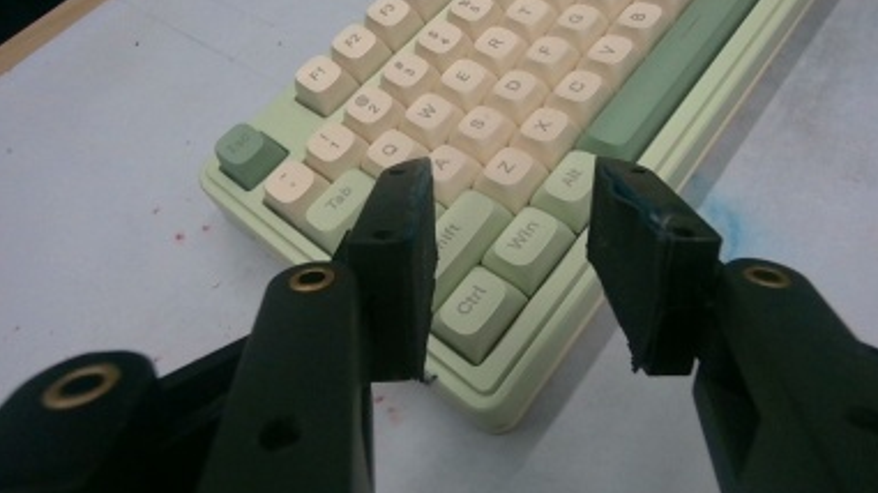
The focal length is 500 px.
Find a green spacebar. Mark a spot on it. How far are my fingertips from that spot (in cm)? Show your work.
Where the fingertips would meet: at (509, 211), depth: about 10.8 cm
Green spacebar: at (634, 116), depth: about 15.3 cm
Ahead = object depth - fingertip depth = 15.3 - 10.8 = 4.5 cm
Right of the fingertips: about 4.1 cm
Down from the fingertips: about -3.1 cm
Straight-line distance = sqrt(ahead^2 + right^2 + down^2) = sqrt(4.5^2 + 4.1^2 + (-3.1)^2) = 6.8 cm
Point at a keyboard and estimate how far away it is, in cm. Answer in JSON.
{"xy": [524, 65], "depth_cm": 17.5}
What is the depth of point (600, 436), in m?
0.135
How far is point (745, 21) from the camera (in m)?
0.172
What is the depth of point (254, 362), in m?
0.061
